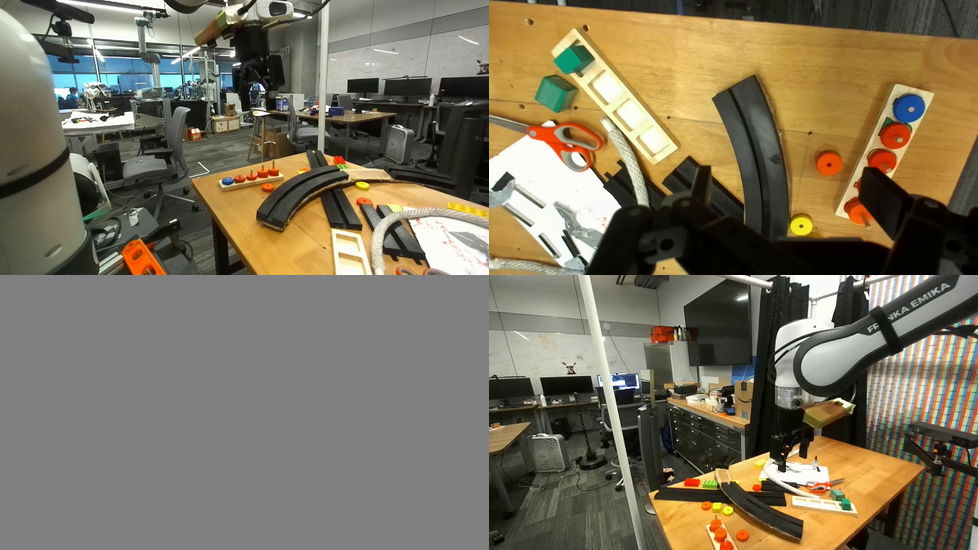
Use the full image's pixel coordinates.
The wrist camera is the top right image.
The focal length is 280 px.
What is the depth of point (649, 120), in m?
0.426
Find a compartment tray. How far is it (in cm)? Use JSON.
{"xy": [614, 95], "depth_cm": 42.1}
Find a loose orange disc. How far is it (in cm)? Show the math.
Position in the image: (829, 163)
Edges: (815, 163), (841, 163)
Apparent span = 841 - 815 = 26 px
Actual span: about 3.8 cm
Distance = focal length * actual span / apparent span = 280 * 3.8 / 26 = 40.9 cm
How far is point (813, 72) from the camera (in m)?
0.384
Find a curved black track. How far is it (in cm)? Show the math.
Position in the image: (756, 153)
Edges: (737, 164), (783, 153)
Apparent span = sqrt((783 - 737)^2 + (164 - 153)^2) = 47 px
Actual span: about 6.6 cm
Distance = focal length * actual span / apparent span = 280 * 6.6 / 47 = 39.3 cm
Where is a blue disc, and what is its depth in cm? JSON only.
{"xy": [908, 108], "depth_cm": 36.3}
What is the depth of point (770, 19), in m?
1.253
